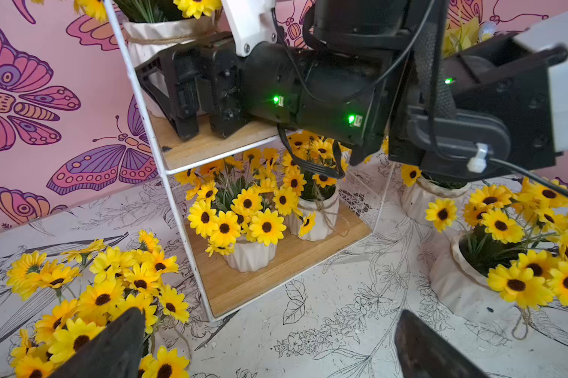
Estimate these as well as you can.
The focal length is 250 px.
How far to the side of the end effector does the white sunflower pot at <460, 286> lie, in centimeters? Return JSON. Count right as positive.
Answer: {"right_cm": 24.8}
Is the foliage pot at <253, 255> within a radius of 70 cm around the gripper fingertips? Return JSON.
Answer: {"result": true}
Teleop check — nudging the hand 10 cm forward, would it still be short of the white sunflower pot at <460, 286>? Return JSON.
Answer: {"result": true}
